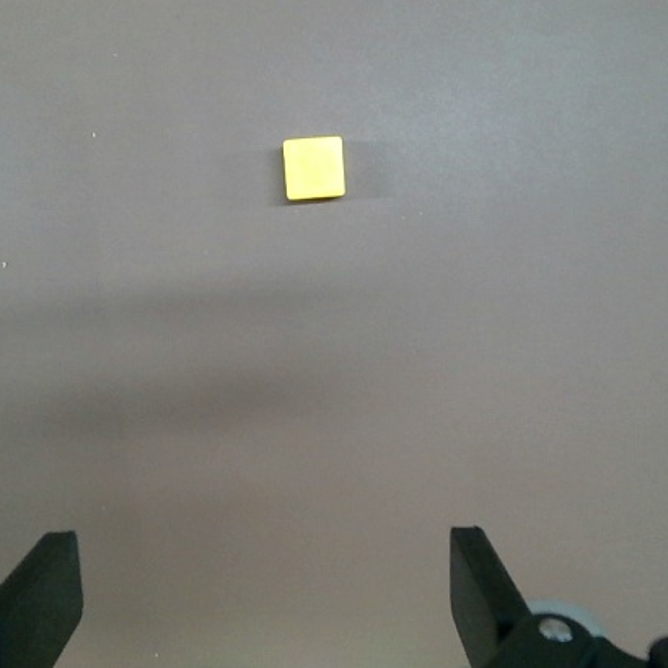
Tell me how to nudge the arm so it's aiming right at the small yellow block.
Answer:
right: 2.2 cm, up: 13.0 cm
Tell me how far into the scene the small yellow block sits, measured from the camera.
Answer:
around 54.3 cm
